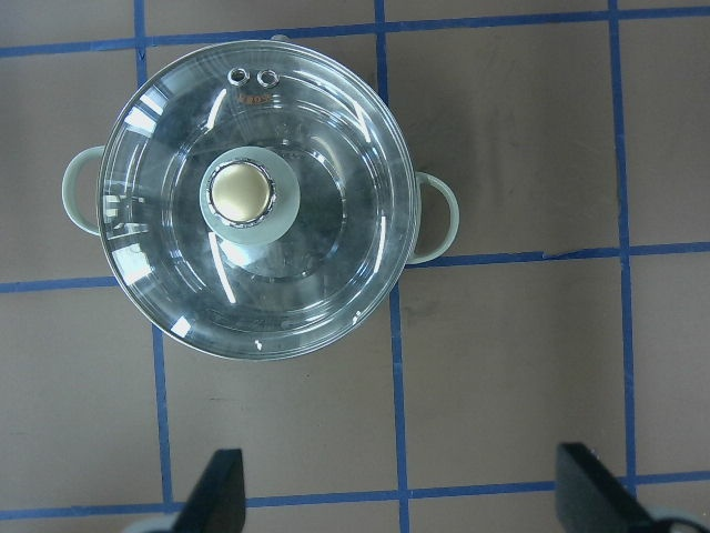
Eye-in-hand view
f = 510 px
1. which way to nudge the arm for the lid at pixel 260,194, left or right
Left.
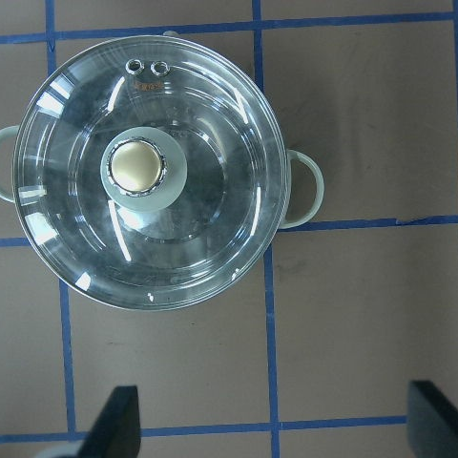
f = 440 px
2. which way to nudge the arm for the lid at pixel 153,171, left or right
Left.
